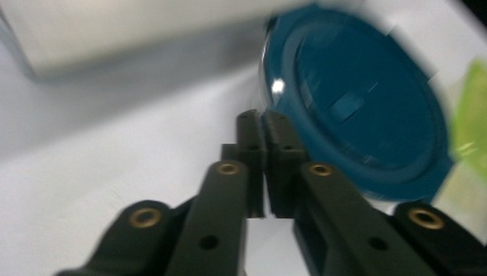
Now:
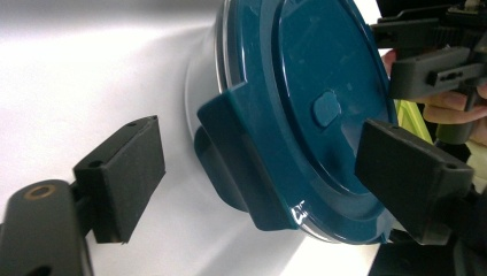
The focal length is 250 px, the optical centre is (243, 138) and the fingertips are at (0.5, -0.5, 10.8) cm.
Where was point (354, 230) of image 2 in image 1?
[391, 189]
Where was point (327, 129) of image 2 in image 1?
[348, 120]
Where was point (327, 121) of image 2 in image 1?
[348, 114]
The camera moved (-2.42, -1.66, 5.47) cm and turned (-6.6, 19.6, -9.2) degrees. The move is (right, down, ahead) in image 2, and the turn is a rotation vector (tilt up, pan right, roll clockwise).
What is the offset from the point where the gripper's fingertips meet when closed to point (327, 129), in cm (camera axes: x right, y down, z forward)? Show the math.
Match in image 1: (348, 120)
Lens distortion: small
Corrected for the turn = (348, 120) rotated by (6.6, -19.6, 9.2) degrees = (261, 103)
Shift in x = 261 - 327 = -66 px
Pixels from centre = 261 - 243 = 18 px
Depth = (focal length · move right - pixels from centre · move ahead) / shift = (250 · (-2.42) - 18 · 5.47) / (-66) = (-605 - 98.46) / (-66) = -703.46 / (-66) = 10.7 cm
Right of the camera = (x - centre x) · depth / focal length = (327 - 243) · 10.7 / 250 = 3.6 cm
Down from the camera = (y - centre y) · depth / focal length = (129 - 138) · 10.7 / 250 = -0.4 cm
Offset = (right, down, depth) - fingertips = (3.6, -0.4, 10.7) - (0.5, -0.5, 10.8) = (3.1, 0.1, -0.1) cm
Is that point where the fingertips would close? maybe
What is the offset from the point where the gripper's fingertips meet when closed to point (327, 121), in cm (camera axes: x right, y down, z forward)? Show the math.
Match in image 1: (348, 114)
Lens distortion: small
Corrected for the turn = (348, 114) rotated by (6.6, -19.6, 9.2) degrees = (262, 97)
Shift in x = 262 - 327 = -65 px
Pixels from centre = 262 - 243 = 19 px
Depth = (focal length · move right - pixels from centre · move ahead) / shift = (250 · (-2.42) - 19 · 5.47) / (-65) = (-605 - 103.93) / (-65) = -708.93 / (-65) = 10.9 cm
Right of the camera = (x - centre x) · depth / focal length = (327 - 243) · 10.9 / 250 = 3.7 cm
Down from the camera = (y - centre y) · depth / focal length = (121 - 138) · 10.9 / 250 = -0.7 cm
Offset = (right, down, depth) - fingertips = (3.7, -0.7, 10.9) - (0.5, -0.5, 10.8) = (3.2, -0.2, 0.1) cm
Is that point where the fingertips would close? maybe
